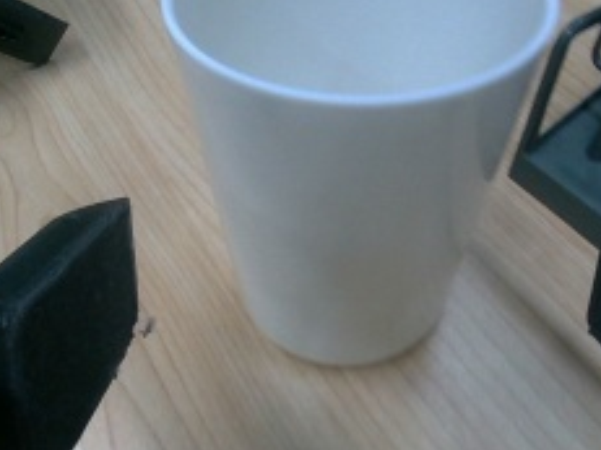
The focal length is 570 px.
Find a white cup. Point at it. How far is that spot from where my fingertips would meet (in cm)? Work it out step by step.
Where the fingertips would meet: at (350, 238), depth ≈ 11.2 cm
White cup: at (362, 9), depth ≈ 14.4 cm
Ahead = object depth - fingertip depth = 14.4 - 11.2 = 3.2 cm
Right of the fingertips ≈ 0.6 cm
Down from the fingertips ≈ -5.6 cm
Straight-line distance = sqrt(ahead^2 + right^2 + down^2) = sqrt(3.2^2 + 0.6^2 + (-5.6)^2) = 6.5 cm
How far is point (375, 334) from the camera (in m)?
0.147
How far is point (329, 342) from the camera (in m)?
0.150
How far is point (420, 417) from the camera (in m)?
0.153
